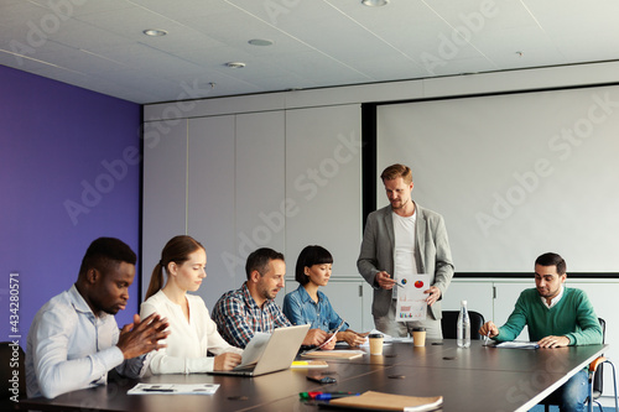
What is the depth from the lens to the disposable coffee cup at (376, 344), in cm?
375.6
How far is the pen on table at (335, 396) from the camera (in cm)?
242.2
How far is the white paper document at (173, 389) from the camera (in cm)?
258.4
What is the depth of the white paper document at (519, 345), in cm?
402.0
